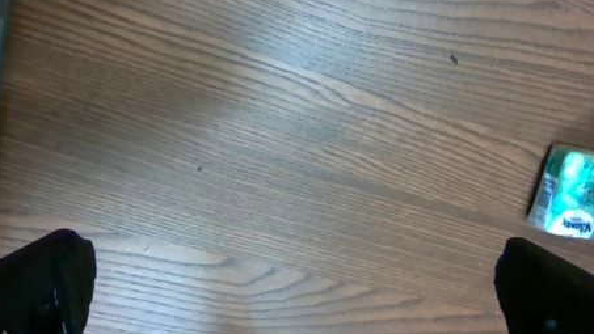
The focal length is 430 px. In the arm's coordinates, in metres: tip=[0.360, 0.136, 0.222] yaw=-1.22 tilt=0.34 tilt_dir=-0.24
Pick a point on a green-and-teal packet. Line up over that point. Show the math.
Green-and-teal packet: pixel (580, 176)
Where the gripper would land: (231, 98)
Gap right in the image ≈ 0.289 m
Gap up in the image ≈ -0.066 m
Image right, in the arm's axes = (cos(yaw), sin(yaw)) = (cos(-1.22), sin(-1.22)) = (0.344, -0.939)
Image up, in the arm's axes = (-sin(yaw), cos(yaw)) = (0.939, 0.344)
Move = gap right × image right + gap up × image up = 0.289 × (0.344, -0.939) + (-0.066) × (0.939, 0.344) = (0.037, -0.294) m
Goal = tip + move = (0.360, 0.136) + (0.037, -0.294) = (0.397, -0.158) m
Length of the move = √(0.037² + (-0.294)²) = 0.296 m
Lined up already (within 0.02 m)? 0.296 ≥ 0.02, so no
